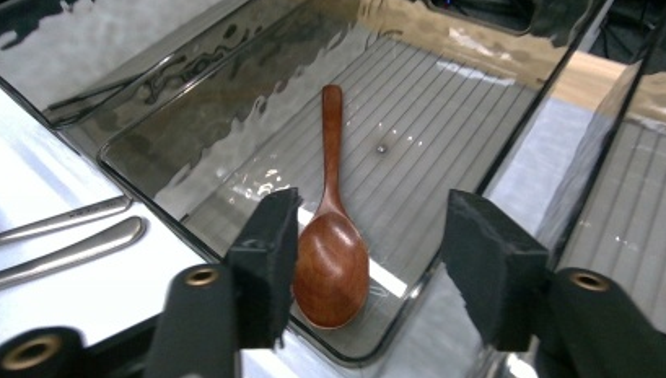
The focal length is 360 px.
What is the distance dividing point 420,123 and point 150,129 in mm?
175

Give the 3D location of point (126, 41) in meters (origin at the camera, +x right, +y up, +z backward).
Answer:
(-0.188, 0.134, -0.321)

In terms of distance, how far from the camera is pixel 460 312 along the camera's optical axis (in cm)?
18.2

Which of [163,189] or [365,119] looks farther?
[365,119]

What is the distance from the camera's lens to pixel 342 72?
0.974 feet

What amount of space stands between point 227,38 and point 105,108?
3.29 inches

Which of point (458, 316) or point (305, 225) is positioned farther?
point (305, 225)

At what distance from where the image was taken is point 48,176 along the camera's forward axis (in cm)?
26.0

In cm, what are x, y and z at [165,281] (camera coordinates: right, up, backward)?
(-9.7, -5.4, -20.6)

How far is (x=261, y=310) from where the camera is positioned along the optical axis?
0.235ft

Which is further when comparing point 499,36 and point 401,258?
point 499,36

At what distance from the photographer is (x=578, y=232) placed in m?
0.200

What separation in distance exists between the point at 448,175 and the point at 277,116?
13.1 centimetres

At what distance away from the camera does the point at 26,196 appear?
0.252 metres

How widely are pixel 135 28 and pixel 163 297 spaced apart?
0.840ft

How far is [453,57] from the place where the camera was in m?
0.292

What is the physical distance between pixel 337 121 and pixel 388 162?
0.049 m

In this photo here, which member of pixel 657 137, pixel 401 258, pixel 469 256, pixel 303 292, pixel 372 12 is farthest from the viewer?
pixel 372 12

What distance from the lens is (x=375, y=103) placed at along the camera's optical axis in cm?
27.2

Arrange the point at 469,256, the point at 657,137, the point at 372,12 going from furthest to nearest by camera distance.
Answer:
the point at 372,12, the point at 657,137, the point at 469,256

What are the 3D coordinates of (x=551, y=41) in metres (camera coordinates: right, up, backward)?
(0.153, 0.104, -0.245)

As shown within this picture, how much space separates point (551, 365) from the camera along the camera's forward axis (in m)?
0.064

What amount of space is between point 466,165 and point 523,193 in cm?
3.8
